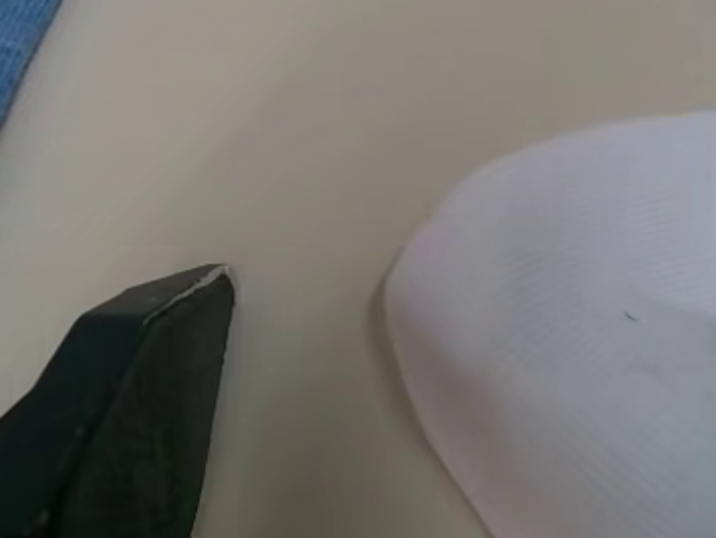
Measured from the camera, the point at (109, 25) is 12 centimeters away.
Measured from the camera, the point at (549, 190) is 10 centimeters away.
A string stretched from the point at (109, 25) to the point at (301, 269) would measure 5 centimeters.
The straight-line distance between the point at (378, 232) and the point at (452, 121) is 2 centimeters.
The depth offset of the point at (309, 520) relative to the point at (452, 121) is -2 centimeters.
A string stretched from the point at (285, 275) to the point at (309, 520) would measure 3 centimeters.
